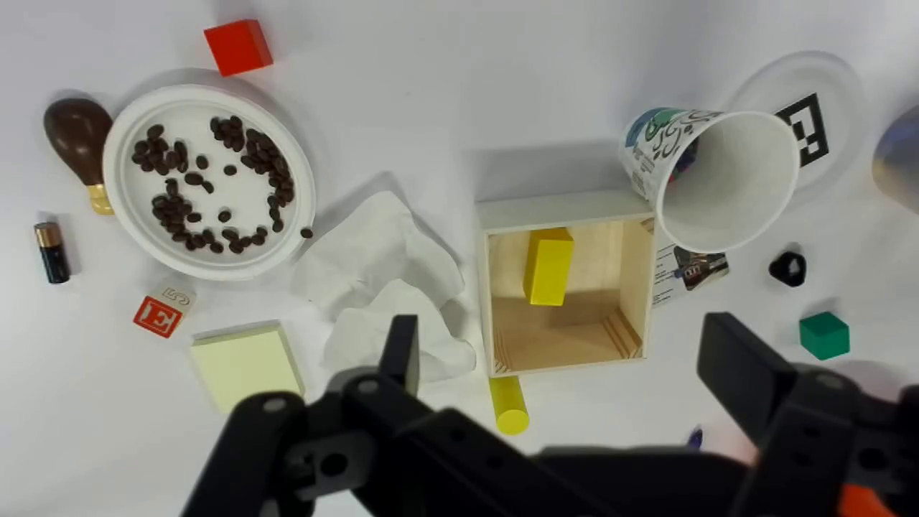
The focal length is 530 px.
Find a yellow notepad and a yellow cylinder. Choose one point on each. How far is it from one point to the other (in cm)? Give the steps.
Yellow notepad: pixel (248, 362), depth ≈ 47.9 cm
Yellow cylinder: pixel (508, 406), depth ≈ 46.1 cm
Offset in the image plane ≈ 23.8 cm
Depth offset = 47.9 - 46.1 = 1.8 cm
Distance = √(offset in the image plane² + depth offset²) = √(23.8² + 1.8²) = 23.9 cm
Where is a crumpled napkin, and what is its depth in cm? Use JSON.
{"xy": [387, 266], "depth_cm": 45.2}
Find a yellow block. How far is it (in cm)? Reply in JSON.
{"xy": [548, 269], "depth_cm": 42.7}
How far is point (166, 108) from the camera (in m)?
0.378
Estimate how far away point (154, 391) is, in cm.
49.6
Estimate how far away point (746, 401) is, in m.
0.134
